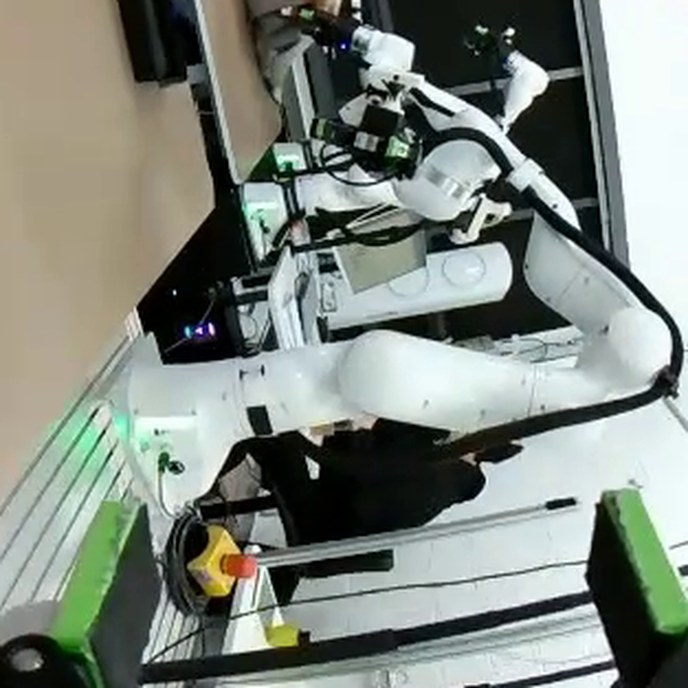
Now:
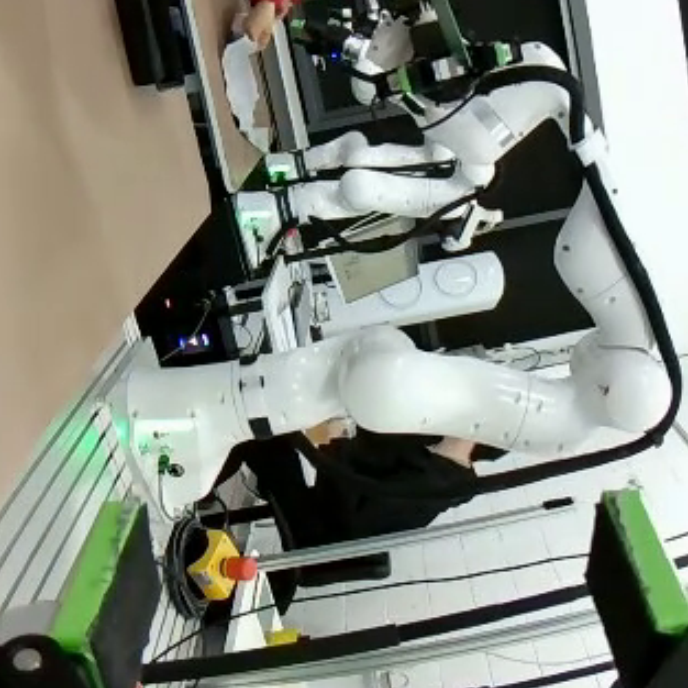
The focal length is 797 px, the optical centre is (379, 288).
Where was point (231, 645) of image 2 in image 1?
[231, 644]
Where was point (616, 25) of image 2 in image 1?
[628, 17]
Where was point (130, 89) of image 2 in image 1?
[132, 85]
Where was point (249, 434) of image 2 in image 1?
[250, 431]
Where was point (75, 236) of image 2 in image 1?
[72, 239]
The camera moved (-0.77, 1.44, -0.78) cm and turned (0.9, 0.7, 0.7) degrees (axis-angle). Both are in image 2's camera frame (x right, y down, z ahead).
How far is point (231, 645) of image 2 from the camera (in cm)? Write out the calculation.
Same point in image 1: (231, 644)
Lens distortion: too large to triangulate
Depth ≈ 109.5 cm
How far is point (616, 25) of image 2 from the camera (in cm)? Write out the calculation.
Same point in image 1: (628, 17)
Lens distortion: too large to triangulate
Depth ≈ 448.3 cm
